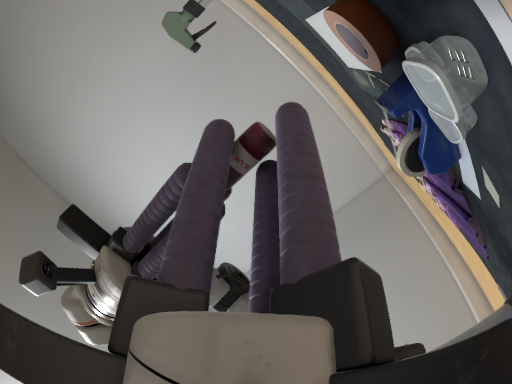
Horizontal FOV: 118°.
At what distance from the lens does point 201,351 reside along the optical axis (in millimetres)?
35

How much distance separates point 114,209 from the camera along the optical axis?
2.33 metres

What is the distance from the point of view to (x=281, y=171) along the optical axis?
0.09 meters

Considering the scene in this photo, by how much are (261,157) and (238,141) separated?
0.01 m

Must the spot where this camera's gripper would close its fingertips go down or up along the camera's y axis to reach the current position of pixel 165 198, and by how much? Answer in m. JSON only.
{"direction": "down", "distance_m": 0.036}

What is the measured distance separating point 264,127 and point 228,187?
39 mm

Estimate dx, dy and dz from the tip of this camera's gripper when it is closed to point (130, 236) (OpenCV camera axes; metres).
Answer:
(-0.095, 0.065, 0.028)

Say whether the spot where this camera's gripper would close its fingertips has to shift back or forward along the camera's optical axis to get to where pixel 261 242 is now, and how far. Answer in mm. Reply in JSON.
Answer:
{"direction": "back", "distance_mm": 31}

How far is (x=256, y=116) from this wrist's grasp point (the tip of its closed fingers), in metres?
1.74

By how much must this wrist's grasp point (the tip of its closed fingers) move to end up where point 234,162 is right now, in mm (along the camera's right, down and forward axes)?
(-14, 17, -8)

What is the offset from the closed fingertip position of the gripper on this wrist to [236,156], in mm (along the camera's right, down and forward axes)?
(-13, 14, -10)

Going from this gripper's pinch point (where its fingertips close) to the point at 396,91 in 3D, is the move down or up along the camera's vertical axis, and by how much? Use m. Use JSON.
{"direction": "up", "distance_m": 0.119}

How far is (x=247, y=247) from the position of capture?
2.50 meters

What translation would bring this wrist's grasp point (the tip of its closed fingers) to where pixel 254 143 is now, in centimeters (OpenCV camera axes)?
(-0.3, 0.8, -1.4)

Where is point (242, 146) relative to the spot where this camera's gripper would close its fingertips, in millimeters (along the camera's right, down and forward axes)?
(-10, 9, -11)

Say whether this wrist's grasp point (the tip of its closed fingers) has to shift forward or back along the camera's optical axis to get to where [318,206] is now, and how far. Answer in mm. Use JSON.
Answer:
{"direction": "back", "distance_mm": 68}

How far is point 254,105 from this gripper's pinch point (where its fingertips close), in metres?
1.72

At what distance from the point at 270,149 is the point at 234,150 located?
19 millimetres

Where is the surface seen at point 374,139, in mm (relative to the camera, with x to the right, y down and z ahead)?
(915, -405, 1744)

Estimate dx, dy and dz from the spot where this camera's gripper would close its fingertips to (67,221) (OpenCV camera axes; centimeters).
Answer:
(-15.8, 5.6, 2.6)
